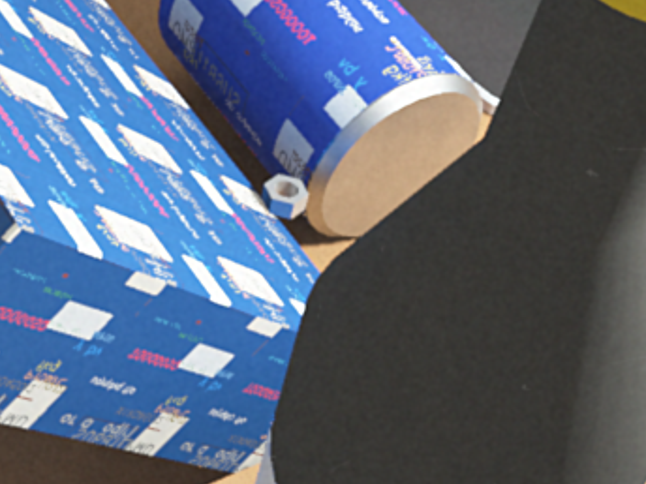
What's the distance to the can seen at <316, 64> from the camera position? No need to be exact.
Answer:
55 cm
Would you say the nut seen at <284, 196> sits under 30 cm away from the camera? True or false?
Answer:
false
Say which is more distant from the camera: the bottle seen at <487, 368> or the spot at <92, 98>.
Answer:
the spot at <92, 98>
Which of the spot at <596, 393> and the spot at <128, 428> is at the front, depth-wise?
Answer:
the spot at <596, 393>
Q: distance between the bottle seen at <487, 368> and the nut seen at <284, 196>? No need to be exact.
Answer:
26 cm
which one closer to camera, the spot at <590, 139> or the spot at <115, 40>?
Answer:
the spot at <590, 139>
